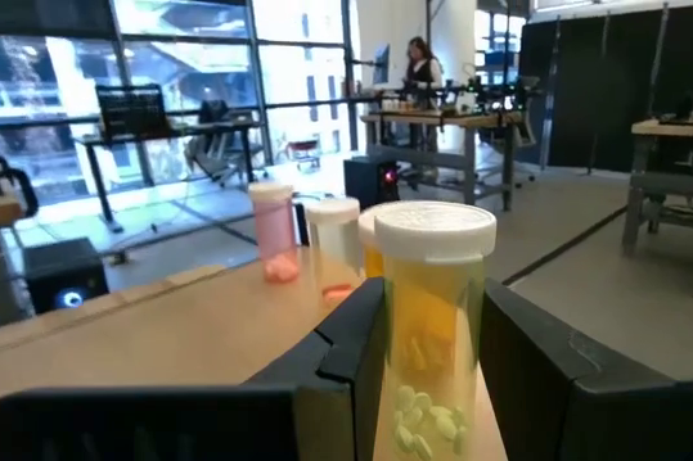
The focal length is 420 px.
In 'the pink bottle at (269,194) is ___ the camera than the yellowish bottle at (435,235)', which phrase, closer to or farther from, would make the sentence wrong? Closer to.
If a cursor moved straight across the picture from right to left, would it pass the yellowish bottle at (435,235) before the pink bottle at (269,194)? Yes.
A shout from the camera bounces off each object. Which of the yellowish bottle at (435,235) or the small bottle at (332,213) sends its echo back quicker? The yellowish bottle.
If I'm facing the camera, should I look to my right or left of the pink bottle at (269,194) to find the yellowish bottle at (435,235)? Left.
